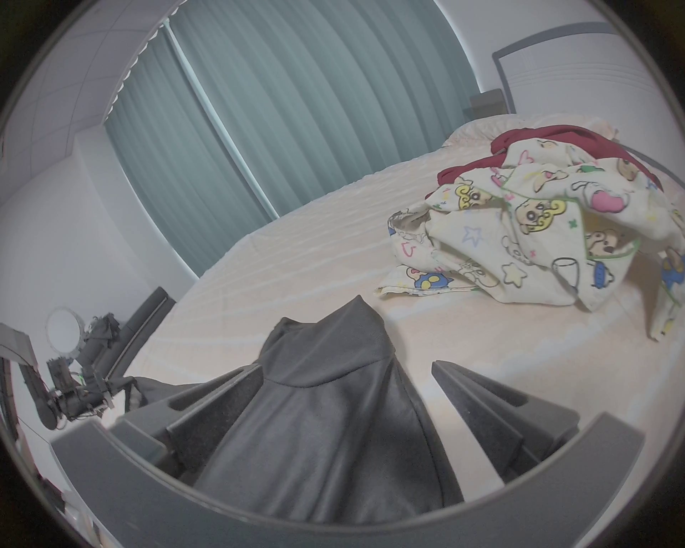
between the surface at (291, 433) and the surface at (205, 209) which is further from camera Answer: surface at (205, 209)
If I drew a straight line from the surface at (218, 194) to the surface at (242, 319), how long would it be? Answer in centimetres. Answer: 162.6
How far does the surface at (218, 194) lie from the point of view of this shot? Answer in centimetres. Answer: 139.6
Give me the range from the camera to the surface at (456, 345). Answer in centimetres. Answer: 12.8
I need to know if the surface at (346, 315) is closer than 10 cm to the camera. Answer: No.
Estimate the distance between the camera and the surface at (242, 319). Answer in centimetres. Answer: 32.3
If I'm looking through this camera, how far away is the surface at (252, 433)? Answer in centimetres. Answer: 12.8
Estimate the distance that separates the surface at (205, 209) and the surface at (291, 433). Answer in centimetres. Answer: 202.4
